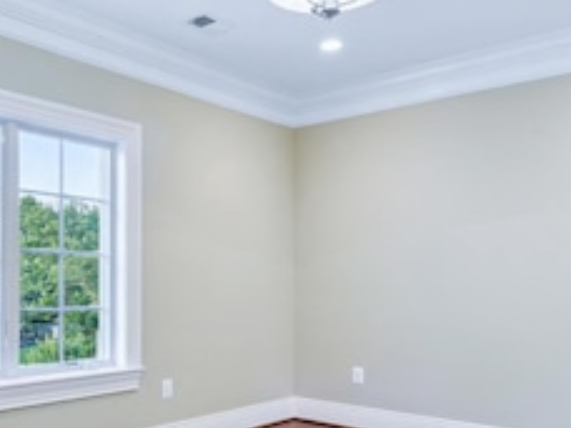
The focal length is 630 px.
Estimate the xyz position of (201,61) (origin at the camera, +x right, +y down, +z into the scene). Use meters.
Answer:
(-0.59, -0.99, 4.29)

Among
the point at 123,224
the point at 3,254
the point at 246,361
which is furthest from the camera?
the point at 246,361

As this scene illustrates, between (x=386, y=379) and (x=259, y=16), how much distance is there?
2.63 meters

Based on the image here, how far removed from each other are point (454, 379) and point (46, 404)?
2.68 metres

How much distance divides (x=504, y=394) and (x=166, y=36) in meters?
3.07

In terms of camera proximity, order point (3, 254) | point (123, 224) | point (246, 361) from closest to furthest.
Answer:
point (3, 254) < point (123, 224) < point (246, 361)

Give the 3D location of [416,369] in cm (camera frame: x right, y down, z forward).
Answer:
(87, 111, 453)

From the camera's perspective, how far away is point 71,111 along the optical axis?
3.51 meters

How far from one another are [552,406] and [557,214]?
46.0 inches

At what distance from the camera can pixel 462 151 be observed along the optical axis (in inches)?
179

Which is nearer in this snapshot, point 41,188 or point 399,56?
point 41,188

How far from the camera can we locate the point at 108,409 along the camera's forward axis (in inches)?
139

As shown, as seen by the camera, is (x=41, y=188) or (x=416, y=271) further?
(x=416, y=271)

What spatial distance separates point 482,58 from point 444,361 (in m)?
1.97

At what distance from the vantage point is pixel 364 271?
483 centimetres

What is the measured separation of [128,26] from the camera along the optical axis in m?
3.72

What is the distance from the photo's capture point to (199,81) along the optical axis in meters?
4.38

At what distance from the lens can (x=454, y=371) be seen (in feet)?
14.4

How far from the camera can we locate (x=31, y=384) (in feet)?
10.1

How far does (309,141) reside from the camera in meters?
5.23

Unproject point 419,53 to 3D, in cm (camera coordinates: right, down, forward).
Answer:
(80, -99, 439)

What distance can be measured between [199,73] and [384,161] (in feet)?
4.88

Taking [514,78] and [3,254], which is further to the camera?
[514,78]
